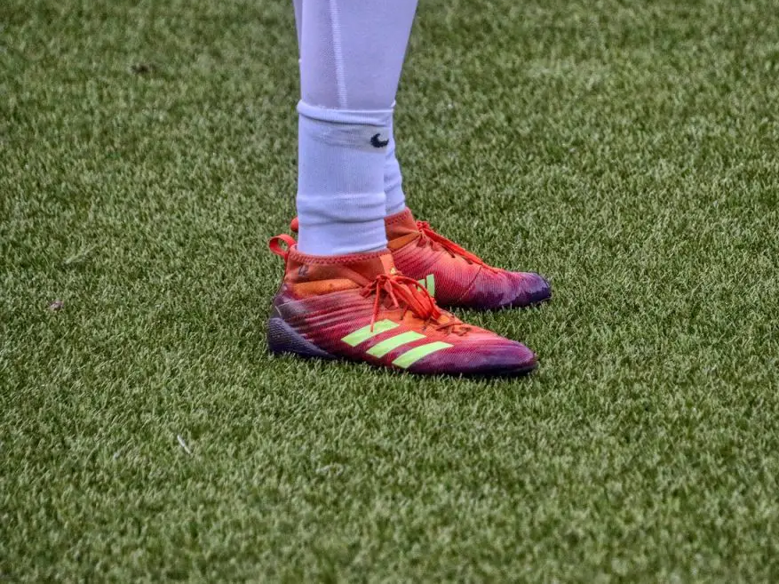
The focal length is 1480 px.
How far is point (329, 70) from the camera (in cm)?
149.8
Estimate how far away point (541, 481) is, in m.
1.392
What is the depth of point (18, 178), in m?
2.042
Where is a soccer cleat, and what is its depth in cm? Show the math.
Position in the image: (378, 320)
Edge pixels: (280, 289), (533, 367)
Apparent span = sqrt((533 - 280)**2 + (367 - 289)**2) = 265 px
Real span ~ 28.0 cm
Depth = focal length * real span / apparent span = 1480 * 28.0 / 265 = 156.4 cm
